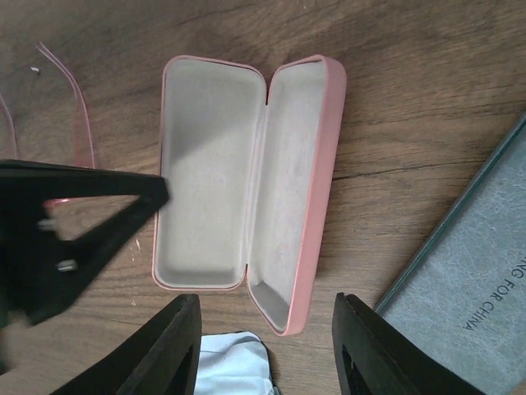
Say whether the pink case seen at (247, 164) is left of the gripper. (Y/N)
Y
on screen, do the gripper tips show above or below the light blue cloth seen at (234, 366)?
Above
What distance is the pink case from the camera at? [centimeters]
Roughly 23.7 cm
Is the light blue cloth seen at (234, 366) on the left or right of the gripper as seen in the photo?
Left
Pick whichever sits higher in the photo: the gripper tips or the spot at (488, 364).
The gripper tips
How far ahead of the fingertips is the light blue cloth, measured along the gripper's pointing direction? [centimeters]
Roughly 11.0 cm
